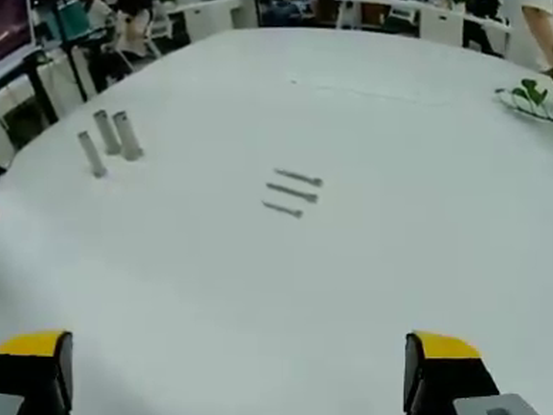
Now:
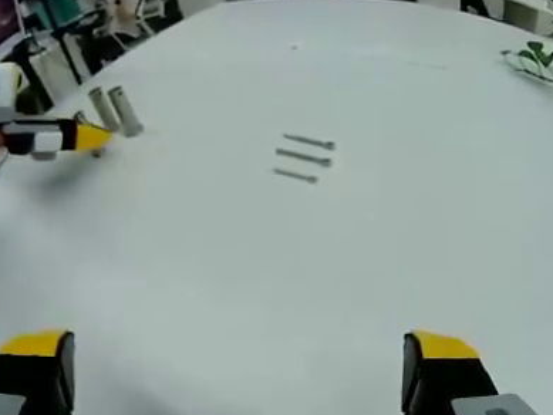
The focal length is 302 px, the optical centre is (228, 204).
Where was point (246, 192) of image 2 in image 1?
[235, 222]
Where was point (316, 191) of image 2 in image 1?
[302, 224]
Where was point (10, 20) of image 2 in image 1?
[23, 29]
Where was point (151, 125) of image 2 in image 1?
[150, 150]
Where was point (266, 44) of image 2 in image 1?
[266, 77]
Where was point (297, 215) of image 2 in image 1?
[281, 246]
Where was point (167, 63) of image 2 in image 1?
[170, 88]
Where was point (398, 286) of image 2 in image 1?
[372, 316]
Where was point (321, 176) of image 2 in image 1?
[308, 211]
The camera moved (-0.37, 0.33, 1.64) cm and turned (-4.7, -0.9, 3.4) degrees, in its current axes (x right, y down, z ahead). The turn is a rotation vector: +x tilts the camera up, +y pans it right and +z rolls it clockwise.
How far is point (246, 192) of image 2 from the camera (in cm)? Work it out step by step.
In image 1: (235, 222)
Lens distortion: small
Corrected for the turn = (235, 222) rotated by (4.7, 0.9, -3.4) degrees = (240, 197)
Shift in x = 240 - 246 = -6 px, too small to triangulate
Depth ~ 24.6 cm
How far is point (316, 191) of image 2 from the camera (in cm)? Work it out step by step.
In image 1: (302, 224)
Lens distortion: small
Corrected for the turn = (302, 224) rotated by (4.7, 0.9, -3.4) degrees = (307, 195)
Shift in x = 307 - 316 = -9 px, too small to triangulate
Depth ~ 23.0 cm
